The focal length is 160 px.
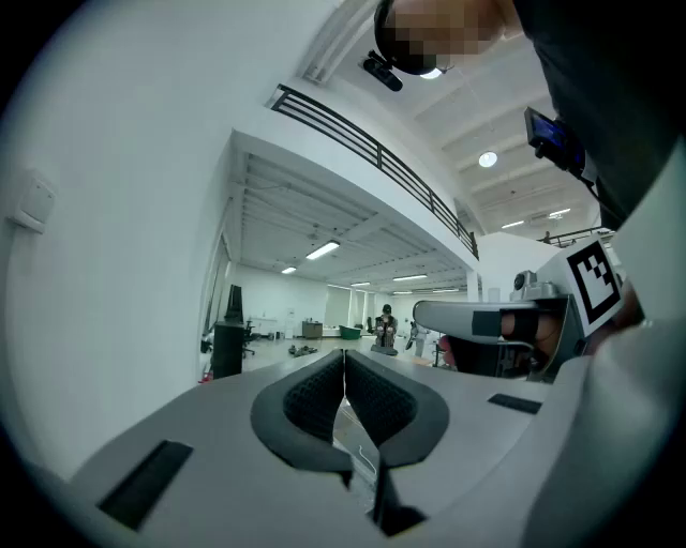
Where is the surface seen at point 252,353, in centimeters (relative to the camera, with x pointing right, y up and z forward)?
(-233.8, -210.7, 363.5)

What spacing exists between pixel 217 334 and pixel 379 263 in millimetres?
4019

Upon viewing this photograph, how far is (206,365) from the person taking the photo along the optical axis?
1780mm

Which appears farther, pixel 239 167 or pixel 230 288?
pixel 230 288

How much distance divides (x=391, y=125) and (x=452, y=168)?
259.6 cm

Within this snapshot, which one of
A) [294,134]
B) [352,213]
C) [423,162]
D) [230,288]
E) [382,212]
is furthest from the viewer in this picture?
[230,288]

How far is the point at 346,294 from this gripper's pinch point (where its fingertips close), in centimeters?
659.8

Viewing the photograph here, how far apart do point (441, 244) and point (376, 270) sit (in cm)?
256.8

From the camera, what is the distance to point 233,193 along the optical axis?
1714 millimetres

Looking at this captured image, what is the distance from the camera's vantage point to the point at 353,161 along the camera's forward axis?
58.66 inches

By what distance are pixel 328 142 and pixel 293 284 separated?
5.403m

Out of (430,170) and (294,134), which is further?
(430,170)

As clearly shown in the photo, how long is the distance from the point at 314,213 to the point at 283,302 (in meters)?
4.348

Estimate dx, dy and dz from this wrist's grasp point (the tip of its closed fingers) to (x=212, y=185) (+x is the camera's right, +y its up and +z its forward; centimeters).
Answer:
(-105.2, 75.9, 89.1)

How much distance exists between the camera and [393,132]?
2723 mm

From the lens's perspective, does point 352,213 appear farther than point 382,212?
Yes

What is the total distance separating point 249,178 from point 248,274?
14.307 feet

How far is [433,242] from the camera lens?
2.468 meters

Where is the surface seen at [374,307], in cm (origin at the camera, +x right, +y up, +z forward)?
(123.1, -133.4, 604.3)

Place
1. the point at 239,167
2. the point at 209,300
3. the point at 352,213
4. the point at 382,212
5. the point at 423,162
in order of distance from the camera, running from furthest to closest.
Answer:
the point at 423,162, the point at 209,300, the point at 352,213, the point at 382,212, the point at 239,167

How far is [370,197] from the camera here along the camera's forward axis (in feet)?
5.341

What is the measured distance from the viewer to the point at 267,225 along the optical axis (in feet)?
9.418

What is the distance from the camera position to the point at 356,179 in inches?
58.33

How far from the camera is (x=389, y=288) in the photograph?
585.7 centimetres

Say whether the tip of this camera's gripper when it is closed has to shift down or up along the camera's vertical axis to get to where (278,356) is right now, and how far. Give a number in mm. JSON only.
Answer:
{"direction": "down", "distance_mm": 2163}

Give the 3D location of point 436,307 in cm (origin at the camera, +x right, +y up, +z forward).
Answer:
(8.4, -3.1, 13.0)

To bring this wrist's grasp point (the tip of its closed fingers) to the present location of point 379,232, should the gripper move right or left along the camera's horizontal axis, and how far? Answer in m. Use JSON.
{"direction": "right", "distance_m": 0.678}
